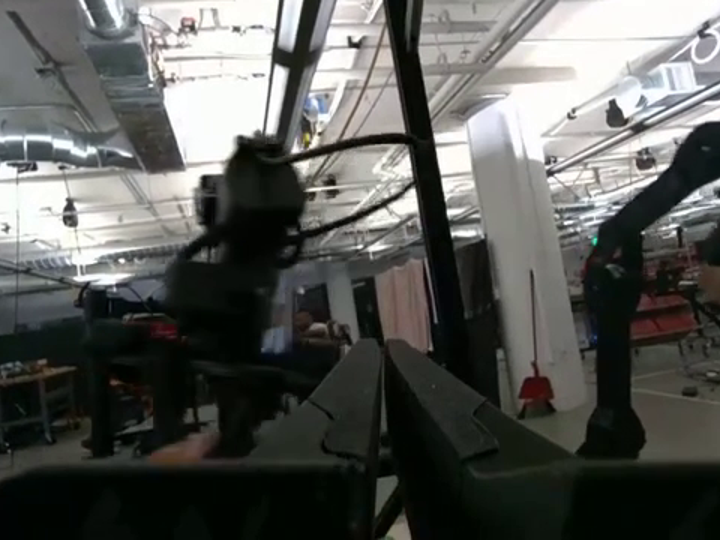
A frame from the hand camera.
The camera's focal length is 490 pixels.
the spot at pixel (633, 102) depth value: 440.1 centimetres.
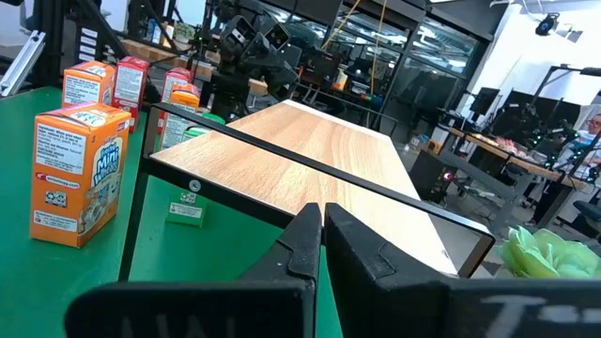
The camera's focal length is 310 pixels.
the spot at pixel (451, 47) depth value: 400.9 centimetres.
